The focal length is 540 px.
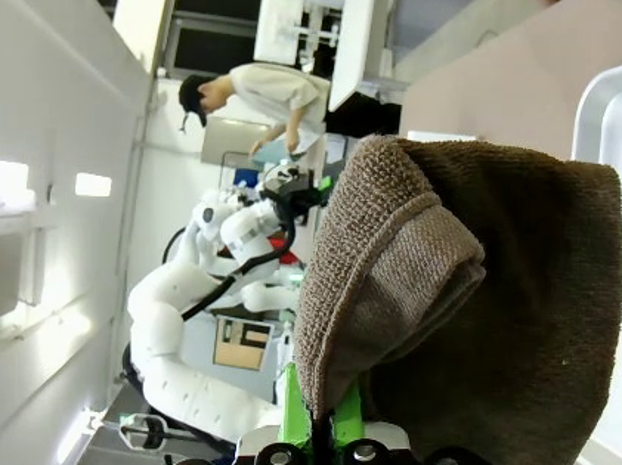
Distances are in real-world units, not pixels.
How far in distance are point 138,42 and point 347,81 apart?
449.4 cm

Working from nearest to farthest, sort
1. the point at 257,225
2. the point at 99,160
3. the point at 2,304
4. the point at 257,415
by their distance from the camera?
the point at 257,415 → the point at 257,225 → the point at 2,304 → the point at 99,160

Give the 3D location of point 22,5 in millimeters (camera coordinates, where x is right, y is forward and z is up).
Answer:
(-1621, 2558, 1289)

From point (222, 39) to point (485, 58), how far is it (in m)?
5.989

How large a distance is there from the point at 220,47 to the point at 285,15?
50.25 inches

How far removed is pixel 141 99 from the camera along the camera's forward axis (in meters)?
5.660

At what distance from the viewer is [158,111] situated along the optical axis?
590.7 centimetres

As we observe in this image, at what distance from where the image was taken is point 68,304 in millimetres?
4025

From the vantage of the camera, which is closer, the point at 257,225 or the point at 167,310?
the point at 167,310

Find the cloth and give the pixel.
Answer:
(523,297)

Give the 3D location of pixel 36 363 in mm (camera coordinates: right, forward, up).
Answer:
(-1937, 3397, -928)

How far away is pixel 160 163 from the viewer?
19.353 ft

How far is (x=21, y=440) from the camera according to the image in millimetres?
3102

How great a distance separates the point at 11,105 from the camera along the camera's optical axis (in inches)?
106.27

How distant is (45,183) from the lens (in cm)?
335.5

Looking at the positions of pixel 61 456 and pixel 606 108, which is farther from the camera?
pixel 61 456

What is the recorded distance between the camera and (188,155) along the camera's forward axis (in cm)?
596.3

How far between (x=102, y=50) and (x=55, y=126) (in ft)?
3.646
